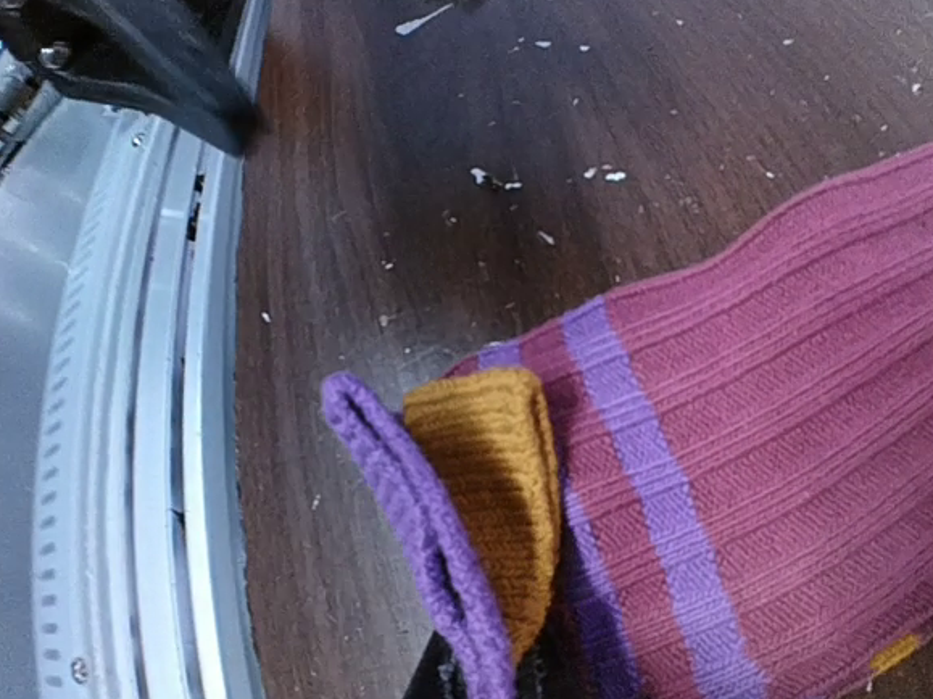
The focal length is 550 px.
> Work out whether, in its camera frame, the gripper shifts up or down to point straight at the sock at (772, 411).
Up
> Does the sock at (772, 411) lie on the left-hand or right-hand side of the gripper?
Right
> If the end effector travels 3 cm straight along where it's pointed, does it stop short of the sock at (772, 411)? Write 1 for yes and 0 for no.
0
